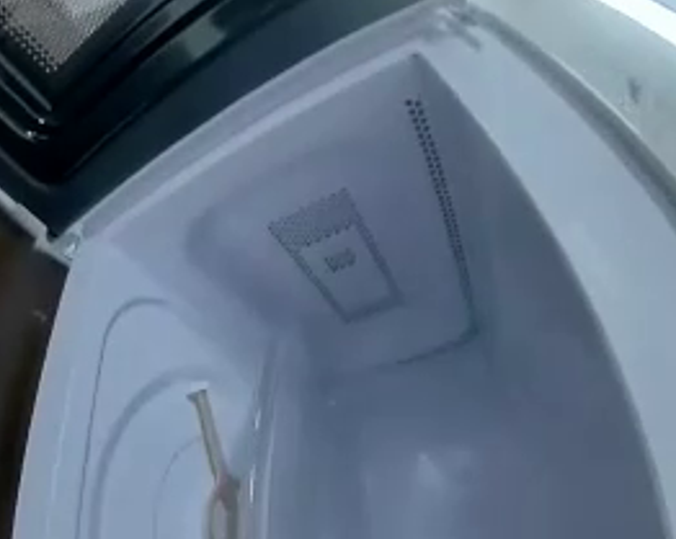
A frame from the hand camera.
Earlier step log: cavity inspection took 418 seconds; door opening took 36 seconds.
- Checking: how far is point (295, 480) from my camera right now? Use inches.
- around 10.6 inches
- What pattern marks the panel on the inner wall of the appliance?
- Small perforated holes
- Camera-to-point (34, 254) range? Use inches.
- around 7.4 inches
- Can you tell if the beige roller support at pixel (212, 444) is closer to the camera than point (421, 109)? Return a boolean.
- false
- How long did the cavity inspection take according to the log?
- 418 seconds
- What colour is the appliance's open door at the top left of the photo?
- The open door is black.
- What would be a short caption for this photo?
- Inside an open, empty-looking microwave
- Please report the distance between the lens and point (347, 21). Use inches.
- around 6.0 inches
